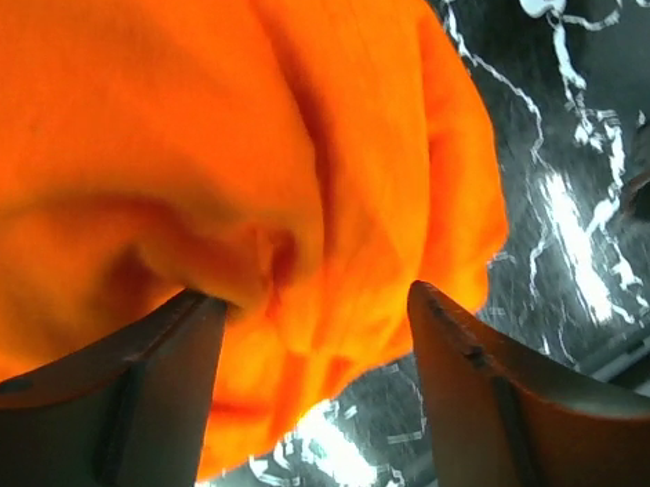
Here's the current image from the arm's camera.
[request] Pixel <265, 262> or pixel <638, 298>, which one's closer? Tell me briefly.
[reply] Pixel <265, 262> sits closer.
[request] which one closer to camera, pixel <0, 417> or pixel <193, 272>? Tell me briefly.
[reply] Closer: pixel <0, 417>
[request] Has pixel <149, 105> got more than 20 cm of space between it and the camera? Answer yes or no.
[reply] No.
